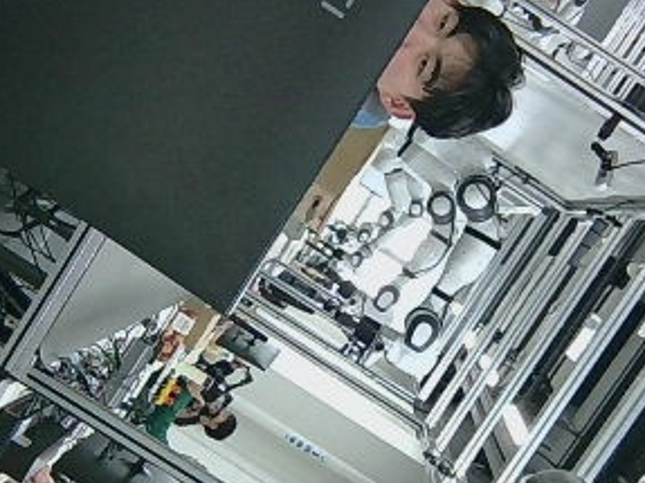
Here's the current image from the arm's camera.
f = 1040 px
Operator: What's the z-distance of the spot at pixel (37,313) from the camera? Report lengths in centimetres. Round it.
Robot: The spot at pixel (37,313) sits about 218 cm away.
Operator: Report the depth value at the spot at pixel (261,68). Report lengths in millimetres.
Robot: 720 mm.
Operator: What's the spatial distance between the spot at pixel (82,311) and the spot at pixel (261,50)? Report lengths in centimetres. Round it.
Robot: Close to 174 cm.
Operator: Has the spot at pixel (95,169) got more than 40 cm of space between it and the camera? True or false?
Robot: true
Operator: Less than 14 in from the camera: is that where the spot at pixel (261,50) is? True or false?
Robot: false
